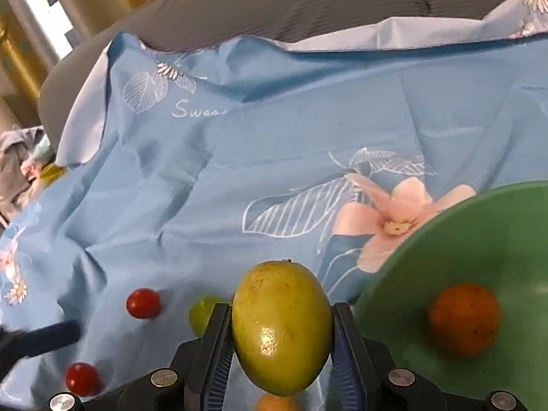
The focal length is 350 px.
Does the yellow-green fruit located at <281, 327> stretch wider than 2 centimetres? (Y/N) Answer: Y.
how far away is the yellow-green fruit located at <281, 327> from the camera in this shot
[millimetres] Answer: 102 millimetres.
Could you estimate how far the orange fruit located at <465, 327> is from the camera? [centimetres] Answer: 15.8 centimetres.
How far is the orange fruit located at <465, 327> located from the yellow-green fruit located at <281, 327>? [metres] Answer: 0.113 metres.
